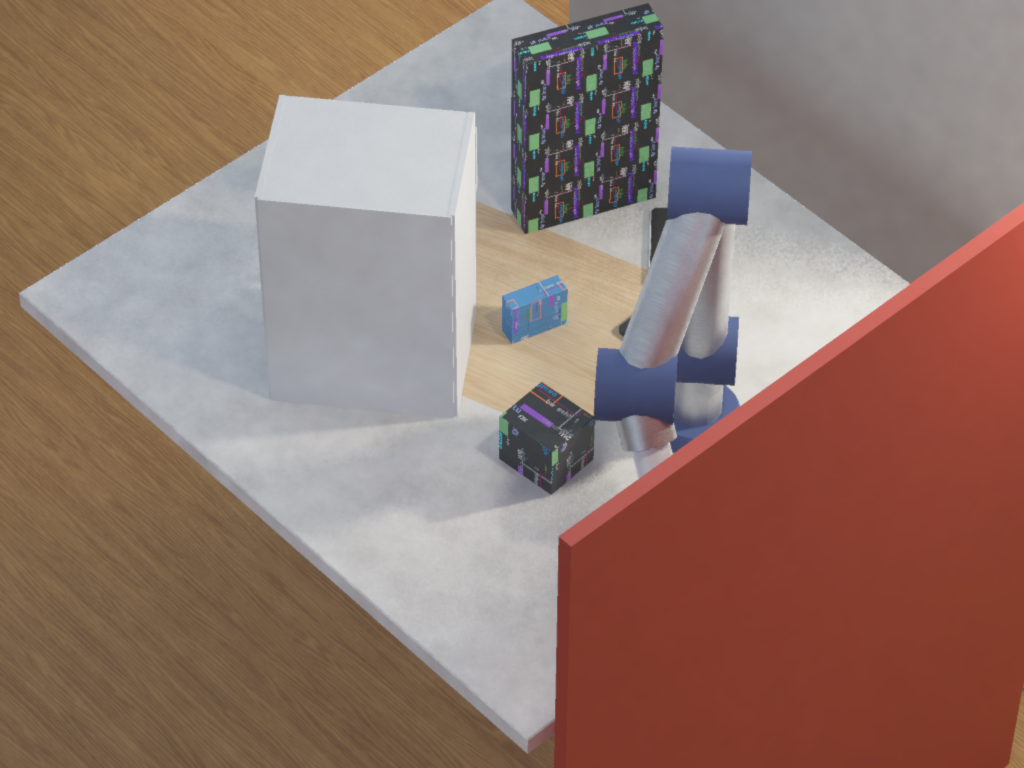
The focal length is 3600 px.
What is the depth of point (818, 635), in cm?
448.4
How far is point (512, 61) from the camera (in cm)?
463.4
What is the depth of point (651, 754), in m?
4.34
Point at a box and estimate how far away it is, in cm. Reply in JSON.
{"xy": [546, 438], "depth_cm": 446.1}
